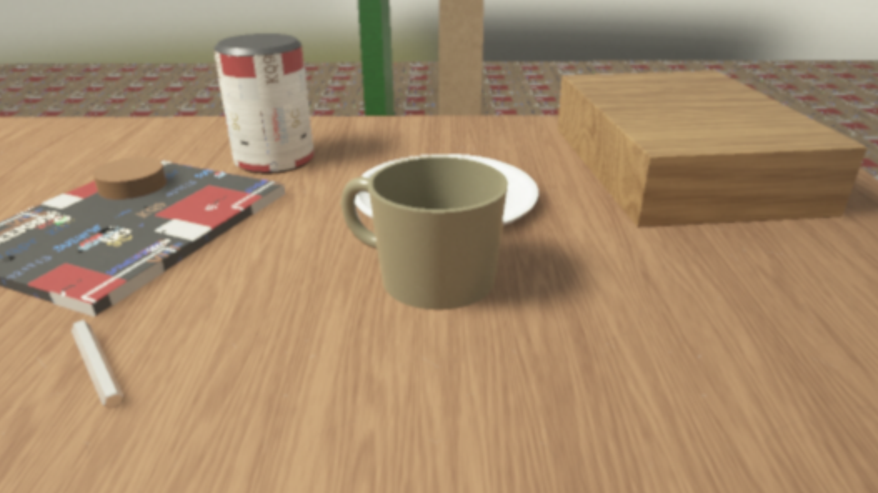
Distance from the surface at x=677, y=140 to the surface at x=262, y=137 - 13 in
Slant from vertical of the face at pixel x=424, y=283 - 5°
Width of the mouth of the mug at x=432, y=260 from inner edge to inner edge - 3 in
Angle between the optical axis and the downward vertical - 61°
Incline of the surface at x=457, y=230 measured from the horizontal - 86°
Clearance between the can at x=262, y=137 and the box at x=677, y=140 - 10 in
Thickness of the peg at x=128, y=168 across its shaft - 2 in
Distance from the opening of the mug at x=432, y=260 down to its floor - 3 in
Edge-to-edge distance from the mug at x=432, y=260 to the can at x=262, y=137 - 6 in
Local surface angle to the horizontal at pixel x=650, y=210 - 90°
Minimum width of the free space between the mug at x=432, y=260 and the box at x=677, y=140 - 5 in
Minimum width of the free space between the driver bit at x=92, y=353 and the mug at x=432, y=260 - 6 in
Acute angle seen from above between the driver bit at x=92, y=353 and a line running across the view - 53°
